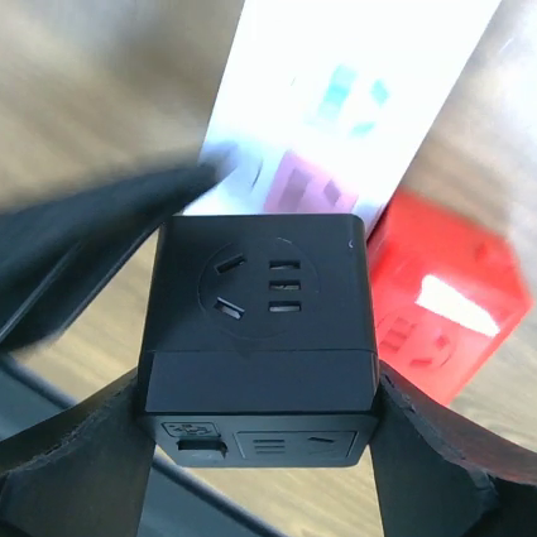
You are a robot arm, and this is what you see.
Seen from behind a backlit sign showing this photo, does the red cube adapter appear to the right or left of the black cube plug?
Left
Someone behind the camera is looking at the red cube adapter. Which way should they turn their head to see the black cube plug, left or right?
Left
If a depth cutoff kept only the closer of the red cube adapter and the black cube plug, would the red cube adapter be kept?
No
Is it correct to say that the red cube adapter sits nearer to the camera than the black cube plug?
No
